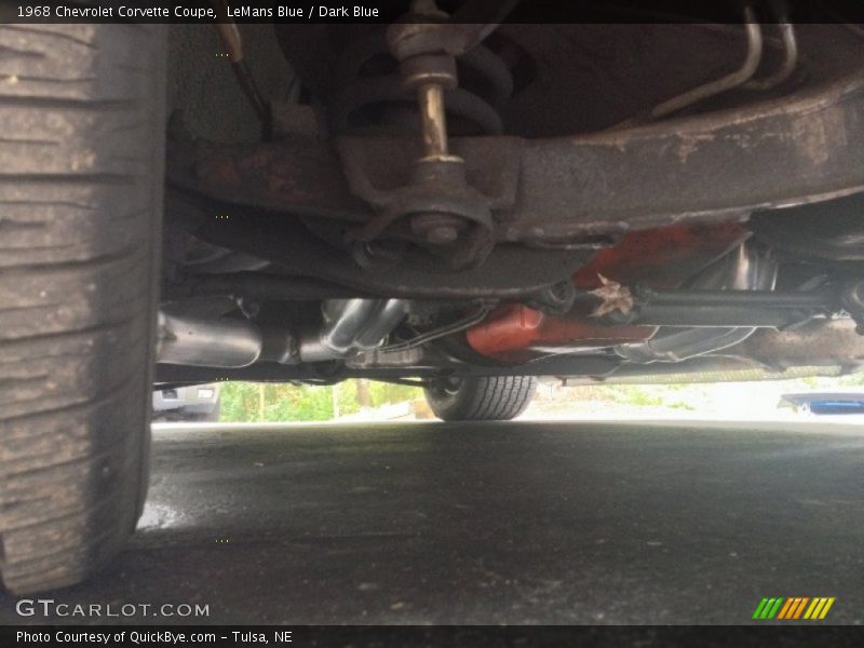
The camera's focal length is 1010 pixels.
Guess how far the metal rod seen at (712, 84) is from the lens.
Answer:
around 828 millimetres
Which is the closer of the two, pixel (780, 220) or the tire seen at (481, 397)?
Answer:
pixel (780, 220)
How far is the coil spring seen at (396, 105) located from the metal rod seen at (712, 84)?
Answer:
around 265 millimetres
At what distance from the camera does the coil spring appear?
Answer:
around 878 millimetres
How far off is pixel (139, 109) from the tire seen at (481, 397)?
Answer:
around 1749 millimetres
